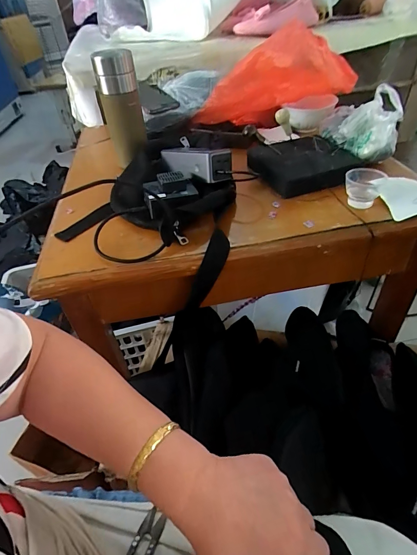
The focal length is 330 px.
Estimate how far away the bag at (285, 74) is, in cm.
69.2
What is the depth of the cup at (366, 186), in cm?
50.9
